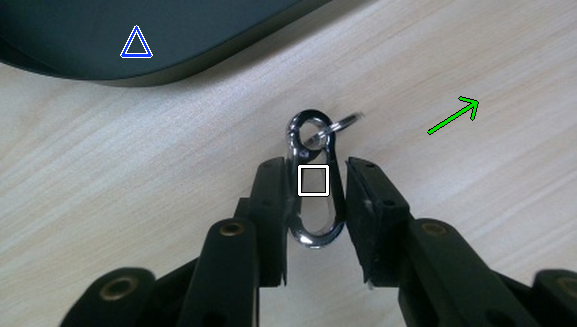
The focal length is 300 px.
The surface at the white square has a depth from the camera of 5.3 inches.
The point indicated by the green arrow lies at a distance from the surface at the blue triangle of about 6.2 inches.
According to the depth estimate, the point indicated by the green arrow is 5.6 inches from the camera.
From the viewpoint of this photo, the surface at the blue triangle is 5.0 inches away.
